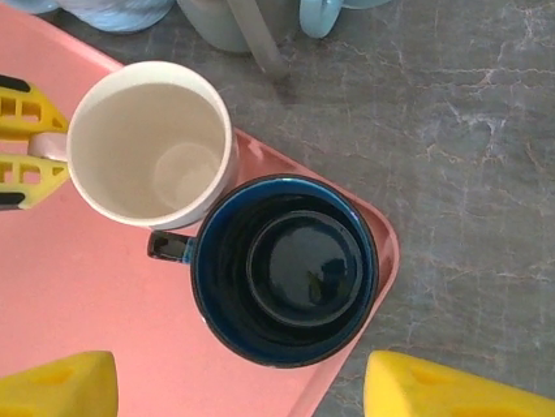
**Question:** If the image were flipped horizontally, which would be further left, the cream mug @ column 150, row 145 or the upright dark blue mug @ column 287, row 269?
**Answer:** the upright dark blue mug

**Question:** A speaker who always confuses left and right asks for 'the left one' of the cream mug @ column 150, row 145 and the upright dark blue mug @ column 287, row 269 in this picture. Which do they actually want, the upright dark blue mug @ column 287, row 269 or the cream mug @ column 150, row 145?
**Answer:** the upright dark blue mug

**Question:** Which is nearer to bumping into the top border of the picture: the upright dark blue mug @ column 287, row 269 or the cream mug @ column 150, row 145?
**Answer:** the cream mug

